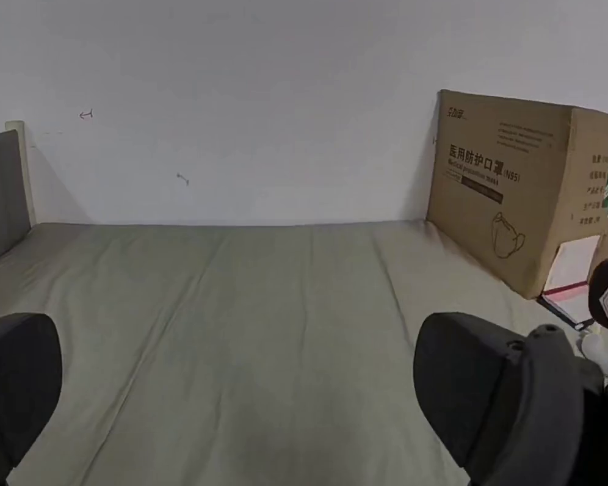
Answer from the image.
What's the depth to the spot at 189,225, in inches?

45.5

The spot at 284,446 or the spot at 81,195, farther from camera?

spot at 81,195

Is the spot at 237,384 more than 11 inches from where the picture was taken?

Yes

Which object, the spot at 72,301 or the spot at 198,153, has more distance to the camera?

spot at 198,153

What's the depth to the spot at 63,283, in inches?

28.9

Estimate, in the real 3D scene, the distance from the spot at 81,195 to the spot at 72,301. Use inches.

21.0

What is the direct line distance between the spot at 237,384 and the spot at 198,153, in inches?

30.3

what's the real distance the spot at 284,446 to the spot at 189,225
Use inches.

33.9

